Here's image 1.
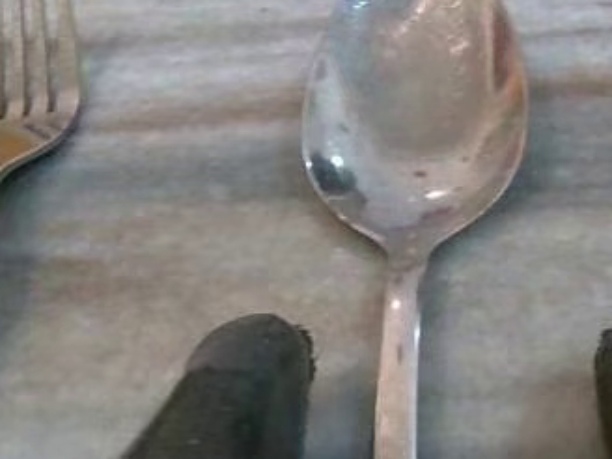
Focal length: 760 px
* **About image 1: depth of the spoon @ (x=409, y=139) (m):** 0.13
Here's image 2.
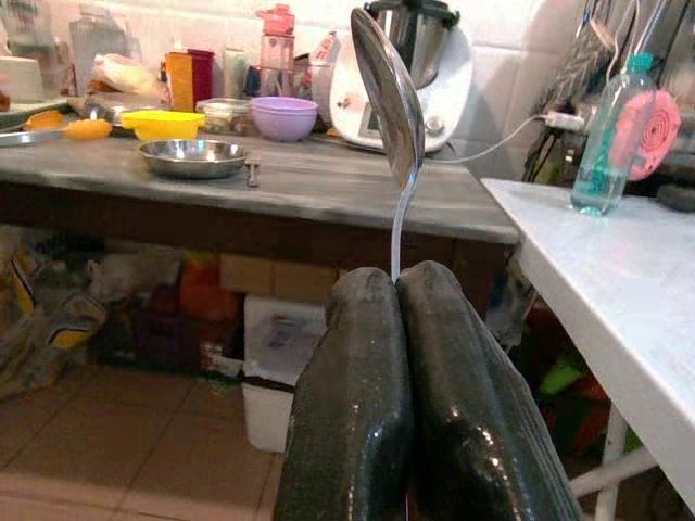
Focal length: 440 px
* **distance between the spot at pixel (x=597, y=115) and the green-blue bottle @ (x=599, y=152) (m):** 0.05
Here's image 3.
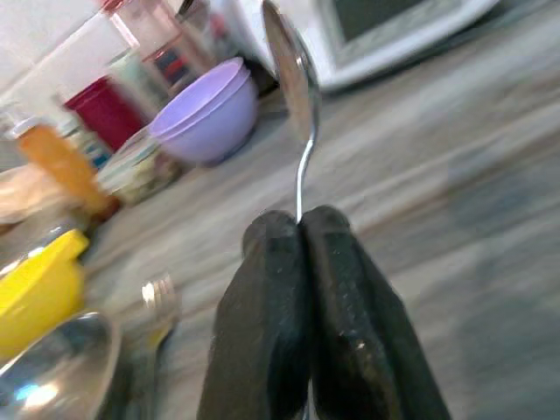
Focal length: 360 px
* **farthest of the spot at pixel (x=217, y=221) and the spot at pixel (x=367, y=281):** spot at pixel (x=217, y=221)
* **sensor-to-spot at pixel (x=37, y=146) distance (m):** 0.47
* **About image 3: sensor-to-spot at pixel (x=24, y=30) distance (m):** 0.68
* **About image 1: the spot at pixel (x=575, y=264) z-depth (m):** 0.11
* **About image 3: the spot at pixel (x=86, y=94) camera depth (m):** 0.63
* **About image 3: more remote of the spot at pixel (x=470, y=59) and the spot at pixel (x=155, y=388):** spot at pixel (x=470, y=59)
